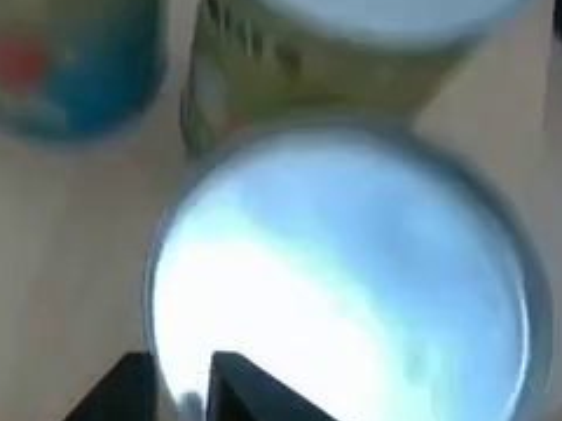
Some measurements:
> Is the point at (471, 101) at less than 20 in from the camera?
yes
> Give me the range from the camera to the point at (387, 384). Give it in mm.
Depth: 125 mm.
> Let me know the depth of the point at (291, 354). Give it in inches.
That's 4.9 in.
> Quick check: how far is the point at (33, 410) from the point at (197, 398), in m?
They're about 0.109 m apart.
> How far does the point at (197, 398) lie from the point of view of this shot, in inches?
It's about 4.7 in away.
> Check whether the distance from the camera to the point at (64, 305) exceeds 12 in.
no
